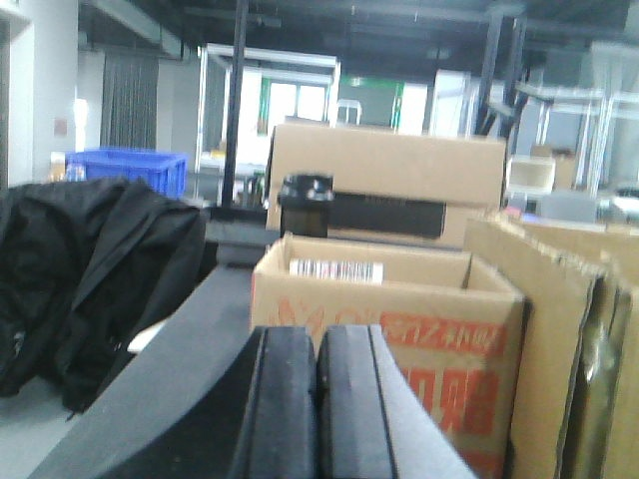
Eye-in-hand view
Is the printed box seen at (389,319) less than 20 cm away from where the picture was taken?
No

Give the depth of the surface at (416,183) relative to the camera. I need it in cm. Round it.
98

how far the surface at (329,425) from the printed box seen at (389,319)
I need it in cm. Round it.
28

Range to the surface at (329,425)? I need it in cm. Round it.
7

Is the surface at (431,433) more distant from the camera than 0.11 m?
No

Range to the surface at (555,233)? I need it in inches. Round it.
19

